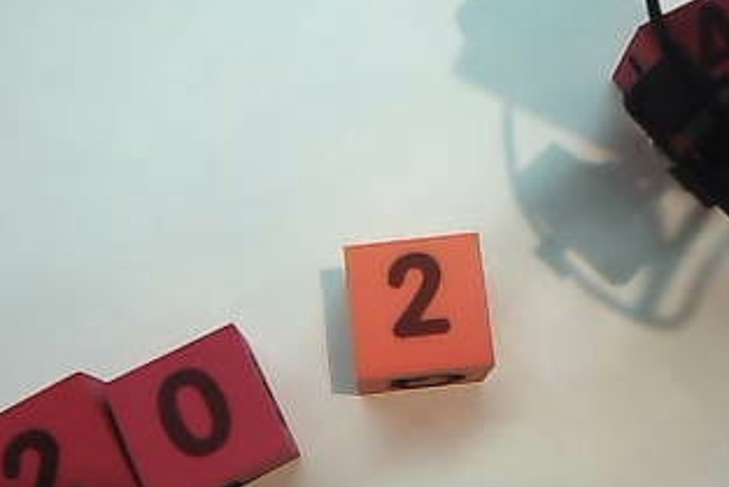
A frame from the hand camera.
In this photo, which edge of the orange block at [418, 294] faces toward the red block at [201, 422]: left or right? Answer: left
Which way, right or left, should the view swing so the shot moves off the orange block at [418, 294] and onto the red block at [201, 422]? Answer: left
